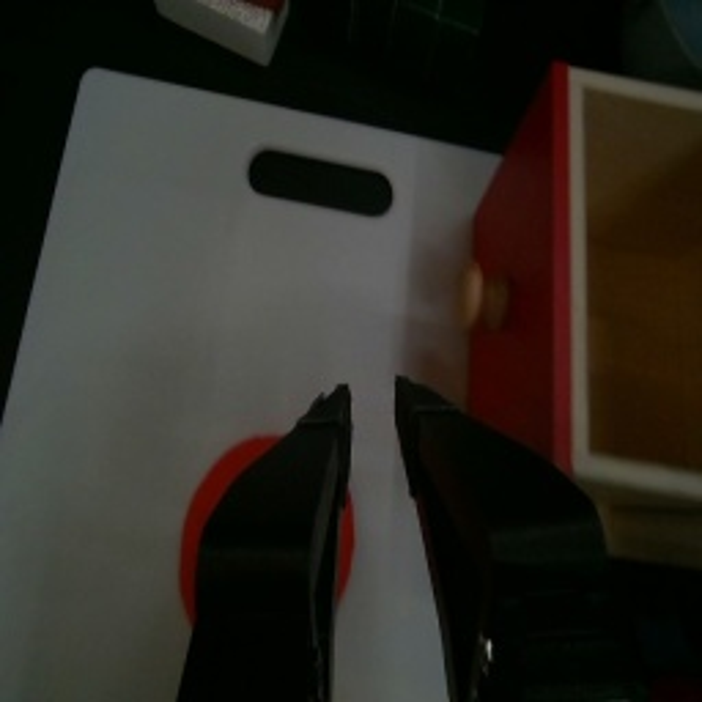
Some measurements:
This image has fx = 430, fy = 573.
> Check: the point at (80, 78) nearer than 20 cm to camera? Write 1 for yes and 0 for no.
0
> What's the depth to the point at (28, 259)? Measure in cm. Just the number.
22.1
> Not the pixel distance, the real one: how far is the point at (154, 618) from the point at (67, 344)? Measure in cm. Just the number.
10.9
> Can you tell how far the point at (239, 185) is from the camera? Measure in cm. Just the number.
23.8
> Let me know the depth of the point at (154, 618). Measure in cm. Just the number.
19.2
